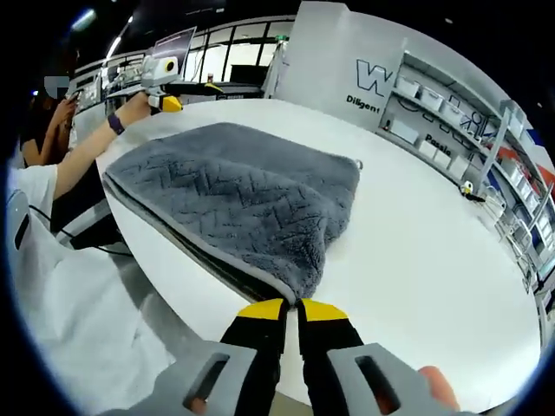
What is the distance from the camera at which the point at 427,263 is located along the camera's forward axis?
0.666ft

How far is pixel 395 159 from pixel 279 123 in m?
0.449

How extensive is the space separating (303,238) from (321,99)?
289.7 cm

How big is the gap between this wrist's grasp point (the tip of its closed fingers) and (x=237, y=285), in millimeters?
54

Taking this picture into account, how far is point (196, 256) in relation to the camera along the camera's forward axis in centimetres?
14.5

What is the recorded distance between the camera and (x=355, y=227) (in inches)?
8.78

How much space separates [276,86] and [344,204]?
2857 mm

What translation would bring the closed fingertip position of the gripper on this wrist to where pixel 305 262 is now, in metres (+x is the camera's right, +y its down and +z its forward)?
(0.002, -0.019, 0.016)

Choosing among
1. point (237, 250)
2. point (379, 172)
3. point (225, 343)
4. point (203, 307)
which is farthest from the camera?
point (379, 172)

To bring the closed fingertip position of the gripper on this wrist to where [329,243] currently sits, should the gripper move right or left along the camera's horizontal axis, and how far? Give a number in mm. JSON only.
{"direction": "right", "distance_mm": 30}

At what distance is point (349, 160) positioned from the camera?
1.058 feet

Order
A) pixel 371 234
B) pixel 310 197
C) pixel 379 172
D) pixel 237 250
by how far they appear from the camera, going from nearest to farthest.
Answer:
1. pixel 237 250
2. pixel 310 197
3. pixel 371 234
4. pixel 379 172

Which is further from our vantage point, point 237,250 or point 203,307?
point 237,250

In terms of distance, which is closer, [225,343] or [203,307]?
[225,343]

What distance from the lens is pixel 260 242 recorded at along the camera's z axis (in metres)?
0.157

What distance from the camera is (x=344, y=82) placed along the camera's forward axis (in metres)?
2.077

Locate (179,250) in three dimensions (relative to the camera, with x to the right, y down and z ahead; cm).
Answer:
(-10.2, 3.1, 14.8)

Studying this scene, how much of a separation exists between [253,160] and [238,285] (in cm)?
19.8

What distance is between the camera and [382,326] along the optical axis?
13.0cm

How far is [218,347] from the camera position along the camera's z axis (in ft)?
0.187

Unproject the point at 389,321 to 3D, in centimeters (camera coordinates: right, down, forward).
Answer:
(9.6, 10.0, 13.5)

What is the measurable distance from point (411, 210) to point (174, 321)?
1.314ft

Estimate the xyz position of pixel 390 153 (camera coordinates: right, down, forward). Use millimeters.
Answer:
(423, -262, 645)

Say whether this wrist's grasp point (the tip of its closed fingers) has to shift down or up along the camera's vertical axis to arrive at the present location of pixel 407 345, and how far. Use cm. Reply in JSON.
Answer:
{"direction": "down", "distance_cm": 6.7}

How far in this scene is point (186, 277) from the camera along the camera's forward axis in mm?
131

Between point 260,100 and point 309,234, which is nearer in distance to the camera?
point 309,234

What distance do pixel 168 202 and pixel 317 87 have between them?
291.2 cm
